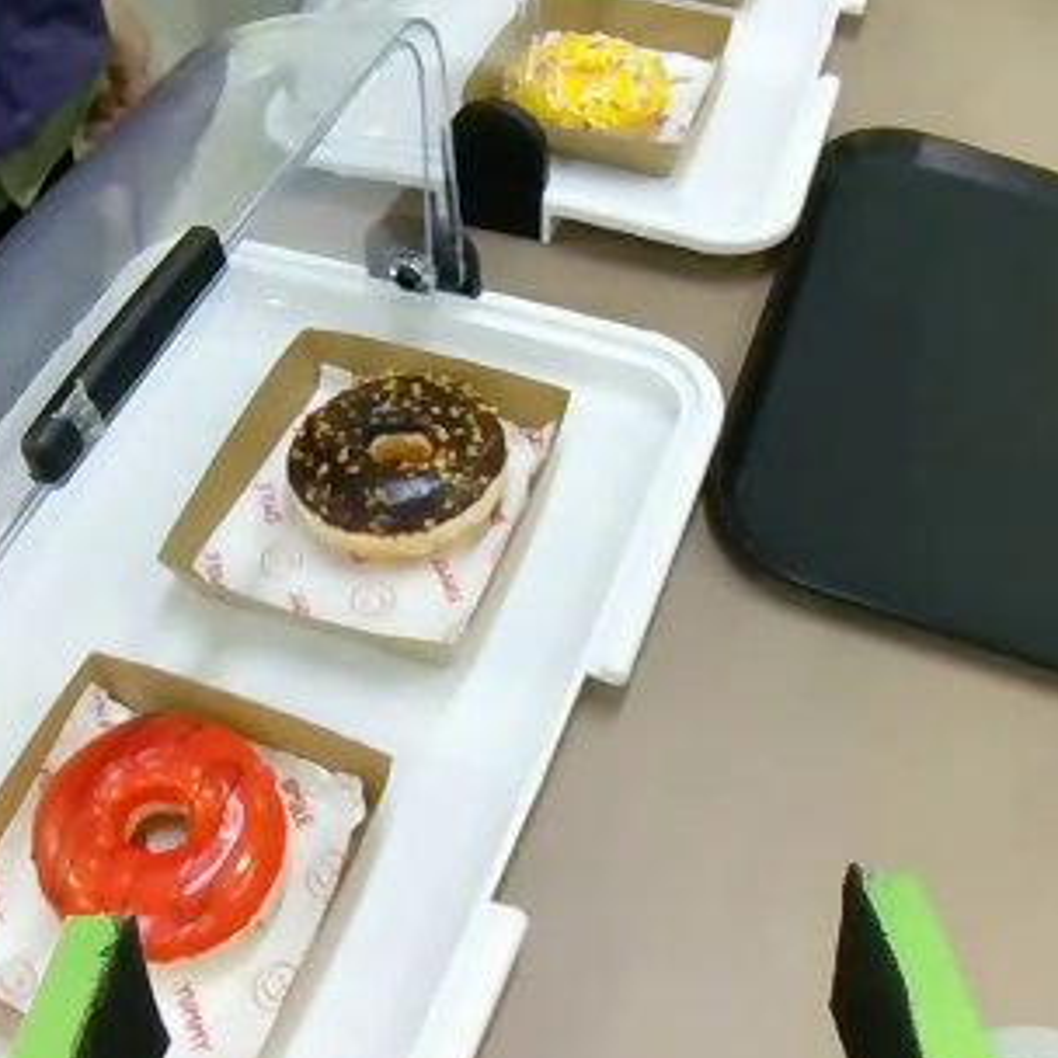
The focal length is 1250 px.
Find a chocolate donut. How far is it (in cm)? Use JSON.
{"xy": [401, 457], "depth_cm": 53.2}
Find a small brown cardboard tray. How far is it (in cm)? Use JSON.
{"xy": [687, 29], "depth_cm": 73.0}
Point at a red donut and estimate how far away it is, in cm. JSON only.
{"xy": [154, 770], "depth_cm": 44.1}
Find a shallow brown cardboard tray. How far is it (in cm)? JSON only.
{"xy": [523, 401], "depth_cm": 55.6}
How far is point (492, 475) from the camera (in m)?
0.518
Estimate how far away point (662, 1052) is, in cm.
41.0
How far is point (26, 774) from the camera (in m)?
0.458
